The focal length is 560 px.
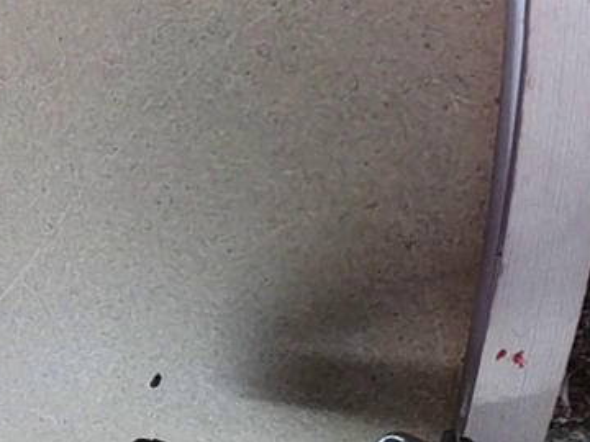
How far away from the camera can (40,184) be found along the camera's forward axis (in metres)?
0.125

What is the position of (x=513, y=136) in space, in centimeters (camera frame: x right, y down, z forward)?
(3.7, -1.4, 9.0)

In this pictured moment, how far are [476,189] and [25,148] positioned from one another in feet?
0.336

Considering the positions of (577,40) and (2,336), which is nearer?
(577,40)

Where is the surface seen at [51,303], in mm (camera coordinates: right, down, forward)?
(-61, 21, 131)

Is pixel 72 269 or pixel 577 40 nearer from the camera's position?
pixel 577 40

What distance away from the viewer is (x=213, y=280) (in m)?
0.115

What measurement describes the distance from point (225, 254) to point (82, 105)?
4.6 cm

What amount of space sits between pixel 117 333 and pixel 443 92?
0.089 metres

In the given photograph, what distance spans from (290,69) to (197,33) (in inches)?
0.82

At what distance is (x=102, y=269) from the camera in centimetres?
12.4

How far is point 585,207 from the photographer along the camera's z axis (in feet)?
0.291

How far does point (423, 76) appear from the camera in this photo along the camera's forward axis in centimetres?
9.5

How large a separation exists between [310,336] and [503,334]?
38 mm

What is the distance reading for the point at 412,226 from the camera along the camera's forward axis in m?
0.101

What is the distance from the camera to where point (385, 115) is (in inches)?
3.88

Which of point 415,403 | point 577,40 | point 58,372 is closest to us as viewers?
point 577,40

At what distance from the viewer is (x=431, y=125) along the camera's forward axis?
9.6cm

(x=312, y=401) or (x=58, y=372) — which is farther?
(x=58, y=372)

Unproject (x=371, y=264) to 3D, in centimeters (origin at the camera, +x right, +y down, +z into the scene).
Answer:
(1.4, 0.8, 10.5)

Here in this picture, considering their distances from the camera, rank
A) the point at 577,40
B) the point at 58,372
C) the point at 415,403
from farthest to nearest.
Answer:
the point at 58,372
the point at 415,403
the point at 577,40

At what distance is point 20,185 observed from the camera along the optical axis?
0.127 meters

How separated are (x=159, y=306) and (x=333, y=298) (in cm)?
3.9
